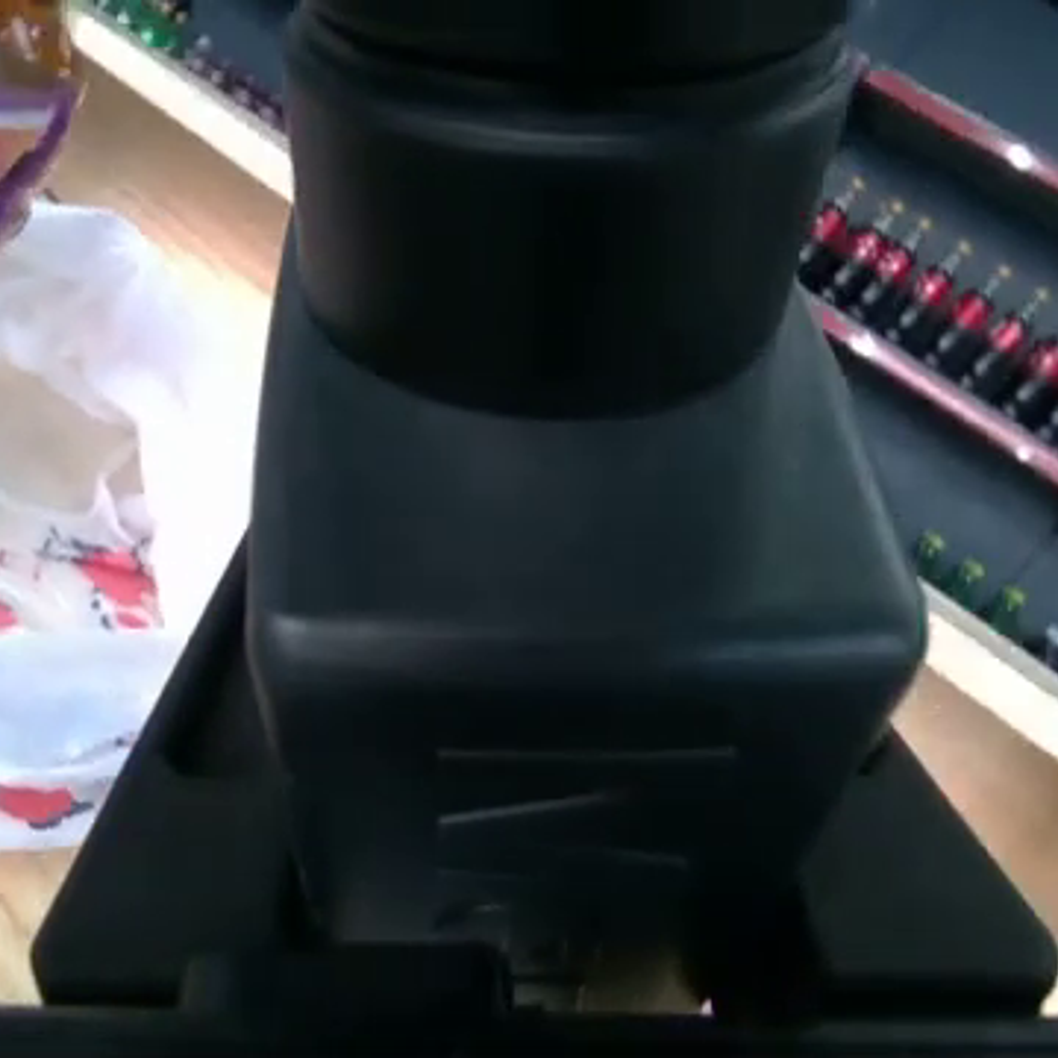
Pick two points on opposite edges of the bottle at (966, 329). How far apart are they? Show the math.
Actual span ≈ 18.7 cm
Edge pixels: (940, 372), (1007, 265)
Apparent span = √((1007 − 940)² + (372 − 265)²) = 126 px
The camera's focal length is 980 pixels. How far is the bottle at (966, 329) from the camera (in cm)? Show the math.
Distance = focal length × actual span / apparent span = 980 × 18.7 / 126 = 145.4 cm
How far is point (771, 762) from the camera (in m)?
0.060
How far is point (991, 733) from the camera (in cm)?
48.4
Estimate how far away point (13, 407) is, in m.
0.438
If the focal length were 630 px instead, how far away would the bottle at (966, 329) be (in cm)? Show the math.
Distance = focal length × actual span / apparent span = 630 × 18.7 / 126 = 93.5 cm
